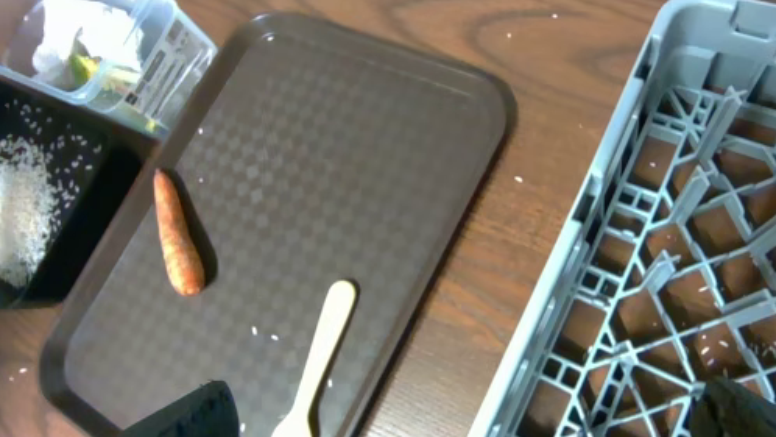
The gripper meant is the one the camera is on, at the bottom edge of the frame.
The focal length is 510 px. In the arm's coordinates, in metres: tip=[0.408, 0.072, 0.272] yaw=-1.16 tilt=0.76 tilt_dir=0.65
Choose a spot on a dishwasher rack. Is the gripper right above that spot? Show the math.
Dishwasher rack: at (772, 272)
Going straight down, the gripper lands at: (545, 405)
Error right in the picture ≈ 0.151 m
Error up in the picture ≈ 0.083 m
Picture right, in the arm's axes = (cos(yaw), sin(yaw)) = (cos(-1.16), sin(-1.16)) = (0.399, -0.917)
Picture up, in the arm's axes = (-sin(yaw), cos(yaw)) = (0.917, 0.399)
Move = error right × picture right + error up × picture up = 0.151 × (0.399, -0.917) + 0.083 × (0.917, 0.399) = (0.136, -0.105) m
New position = tip + move = (0.408, 0.072) + (0.136, -0.105) = (0.544, -0.033) m
Distance to move = √(0.136² + (-0.105)²) = 0.172 m
Lined up (within 0.02 m)? 0.172 ≥ 0.02, so no
